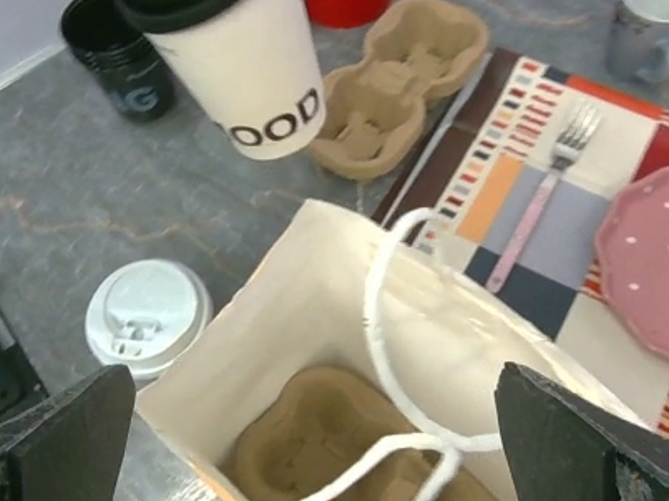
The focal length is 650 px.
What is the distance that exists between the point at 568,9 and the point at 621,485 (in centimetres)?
71.3

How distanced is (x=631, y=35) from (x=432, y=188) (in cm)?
22.5

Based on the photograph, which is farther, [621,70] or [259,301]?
[621,70]

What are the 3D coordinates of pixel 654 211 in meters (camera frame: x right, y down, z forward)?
(0.278, -0.033, 0.568)

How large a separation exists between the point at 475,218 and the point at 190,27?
0.35m

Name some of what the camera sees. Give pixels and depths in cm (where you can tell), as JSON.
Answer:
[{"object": "cream-white cup", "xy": [253, 63], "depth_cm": 32.8}, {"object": "white handles", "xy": [444, 463]}, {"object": "fork", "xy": [543, 189], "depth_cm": 59.1}, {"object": "cardboard cup carrier", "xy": [400, 63], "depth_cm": 61.0}]

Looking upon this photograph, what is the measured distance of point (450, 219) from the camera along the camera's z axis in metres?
0.59

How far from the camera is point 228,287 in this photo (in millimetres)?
570

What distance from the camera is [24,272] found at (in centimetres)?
59.1

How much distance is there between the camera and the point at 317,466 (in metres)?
0.43

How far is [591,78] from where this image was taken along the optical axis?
65.7cm

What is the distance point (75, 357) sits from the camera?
1.795ft

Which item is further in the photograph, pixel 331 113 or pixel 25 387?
pixel 331 113

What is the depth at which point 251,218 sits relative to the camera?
60.4 cm

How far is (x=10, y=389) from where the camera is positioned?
0.52 m

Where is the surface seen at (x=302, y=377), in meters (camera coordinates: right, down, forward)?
(-0.020, 0.082, 0.414)

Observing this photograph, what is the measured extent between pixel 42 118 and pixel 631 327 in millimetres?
600

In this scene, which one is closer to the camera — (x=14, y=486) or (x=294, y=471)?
(x=14, y=486)
